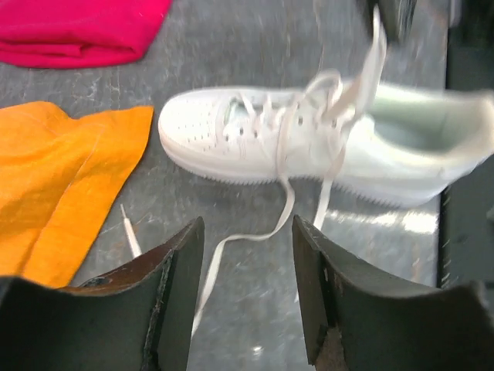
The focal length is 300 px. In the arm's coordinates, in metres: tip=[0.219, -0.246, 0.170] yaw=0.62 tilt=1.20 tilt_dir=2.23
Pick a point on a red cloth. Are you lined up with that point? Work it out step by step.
Red cloth: pixel (45, 34)
Where the gripper would land if lowered vertically: (265, 255)
Offset right in the image ≈ -0.262 m
Offset up in the image ≈ 0.263 m
Image right, in the arm's axes = (cos(yaw), sin(yaw)) = (cos(0.62), sin(0.62)) = (0.814, 0.581)
Image up, in the arm's axes = (-sin(yaw), cos(yaw)) = (-0.581, 0.814)
Move = offset right · image right + offset up · image up = -0.262 · (0.814, 0.581) + 0.263 · (-0.581, 0.814) = (-0.366, 0.062) m
New position = tip + move = (0.219, -0.246) + (-0.366, 0.062) = (-0.147, -0.184) m
Distance to move = √((-0.366)² + 0.062²) = 0.371 m
Lined up (within 0.02 m)? 0.371 ≥ 0.02, so no
